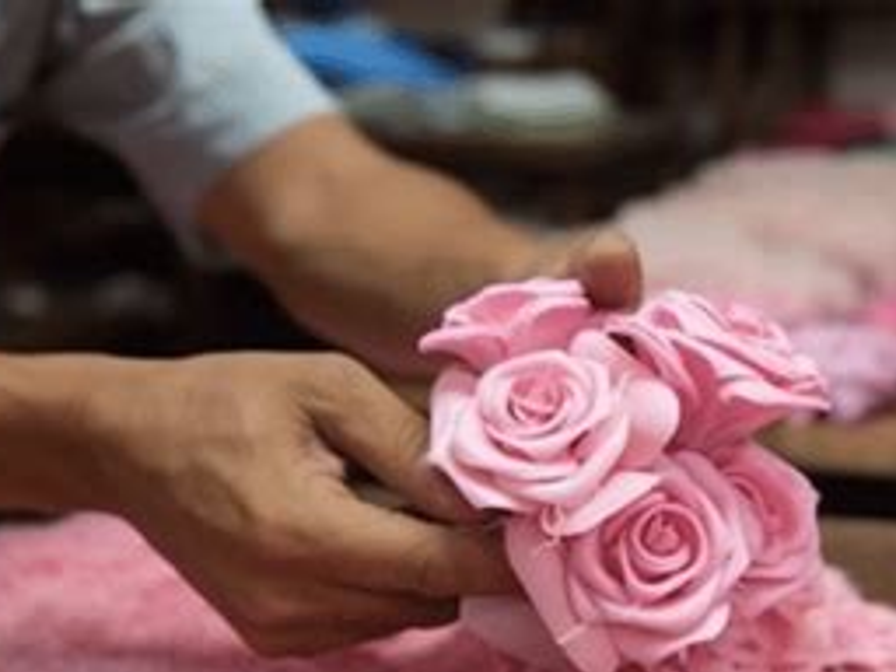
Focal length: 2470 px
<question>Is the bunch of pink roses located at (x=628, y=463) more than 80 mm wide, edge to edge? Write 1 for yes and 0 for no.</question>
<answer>1</answer>
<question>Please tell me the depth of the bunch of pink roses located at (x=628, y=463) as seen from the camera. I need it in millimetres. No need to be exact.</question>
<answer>881 mm.</answer>
